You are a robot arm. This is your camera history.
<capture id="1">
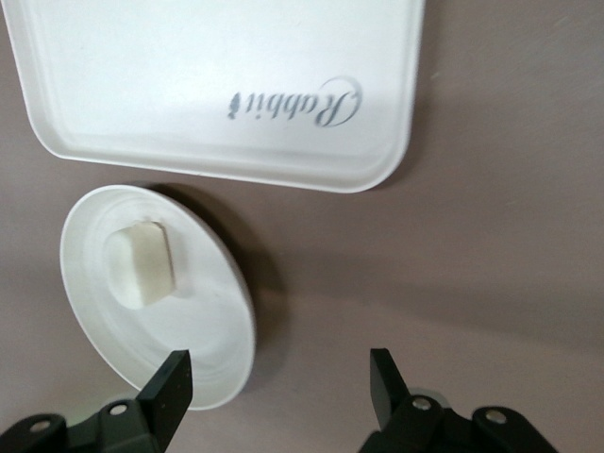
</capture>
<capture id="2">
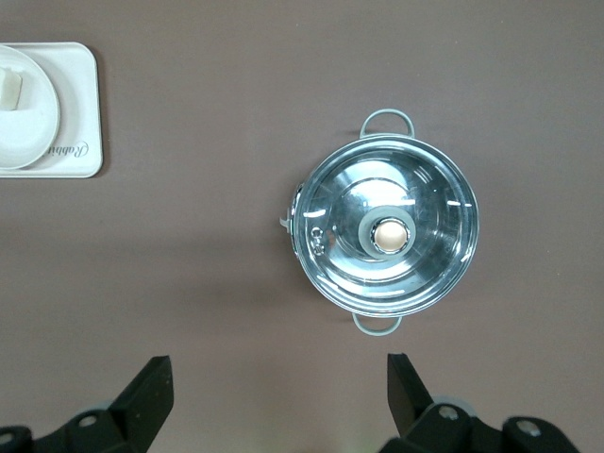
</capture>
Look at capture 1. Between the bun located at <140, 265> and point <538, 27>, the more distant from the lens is the bun located at <140, 265>.
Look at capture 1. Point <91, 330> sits 343 mm from the camera.
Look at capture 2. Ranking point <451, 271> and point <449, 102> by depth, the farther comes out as point <449, 102>.
